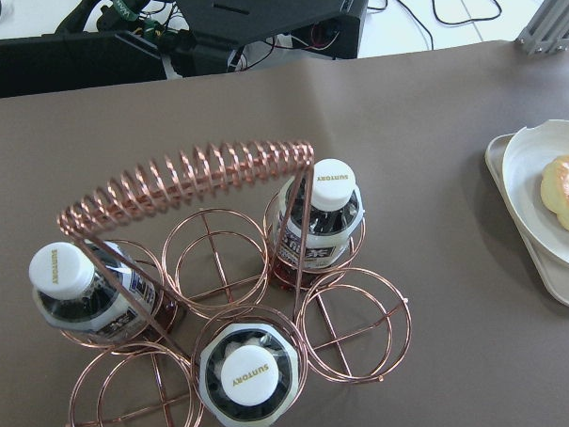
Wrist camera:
**quick q: the spot at (124, 318) under 410 millimetres from the cam?
[A] Yes
[B] No**
[A] Yes

**quick q: the spot at (502, 65) under 500 millimetres from the cam?
[A] Yes
[B] No**
[B] No

**quick q: the spot at (13, 257) under 300 millimetres from the cam?
[A] No
[B] Yes**
[A] No

**quick q: the spot at (35, 293) under 410 millimetres from the cam?
[A] Yes
[B] No**
[A] Yes

**quick q: the spot at (430, 159) under 800 millimetres from the cam?
[A] No
[B] Yes**
[B] Yes

